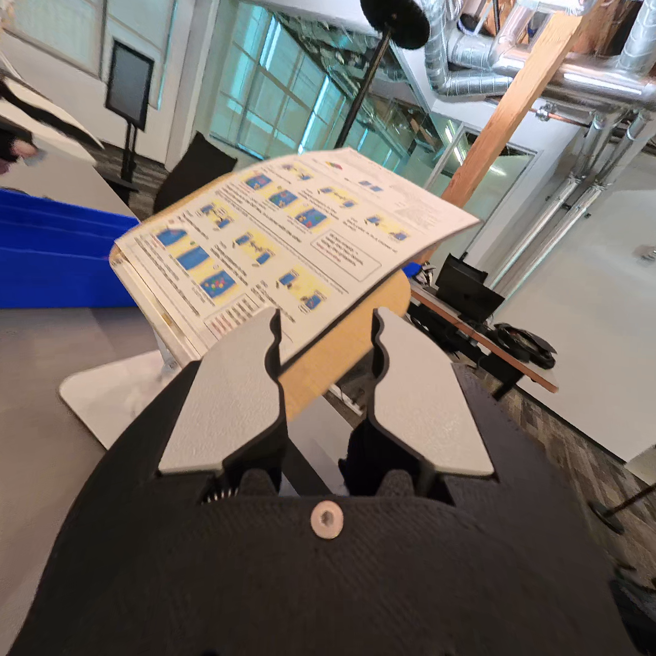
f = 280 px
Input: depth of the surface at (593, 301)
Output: Approximately 3.292 m.
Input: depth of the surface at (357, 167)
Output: Approximately 0.462 m.
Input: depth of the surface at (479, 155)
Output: Approximately 2.185 m.
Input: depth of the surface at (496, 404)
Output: Approximately 0.078 m.
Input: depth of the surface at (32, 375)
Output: Approximately 0.345 m.
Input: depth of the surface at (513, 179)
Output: Approximately 3.220 m.
